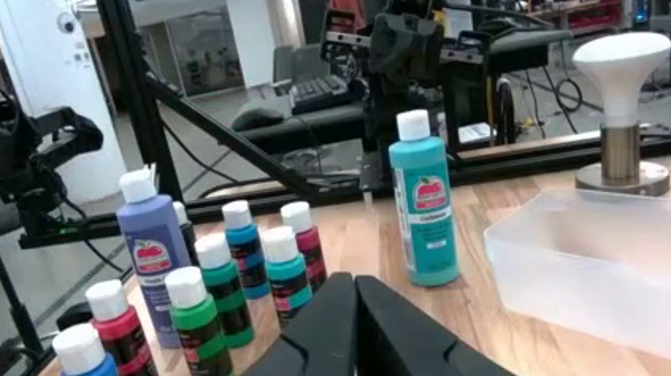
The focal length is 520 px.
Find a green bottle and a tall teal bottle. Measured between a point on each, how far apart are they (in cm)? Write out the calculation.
Green bottle: at (195, 313), depth ≈ 37.7 cm
Tall teal bottle: at (417, 154), depth ≈ 44.2 cm
Difference across the image ≈ 21.5 cm
Depth difference = 44.2 - 37.7 = 6.5 cm
Total distance = sqrt(difference across the image^2 + depth difference^2) = sqrt(21.5^2 + 6.5^2) = 22.5 cm
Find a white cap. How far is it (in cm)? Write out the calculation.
Position in the image: (78, 348)
Opposite edges: (70, 329), (88, 371)
Size in the image = sqrt((88 - 70)^2 + (371 - 329)^2) = 46 px
True size ≈ 2.9 cm
Depth = focal length * true size / size in the image = 520 * 2.9 / 46 = 32.8 cm
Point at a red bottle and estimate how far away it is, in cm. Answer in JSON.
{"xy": [118, 322], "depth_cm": 38.3}
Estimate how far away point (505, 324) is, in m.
0.41
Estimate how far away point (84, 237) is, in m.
0.85
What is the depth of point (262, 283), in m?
0.54
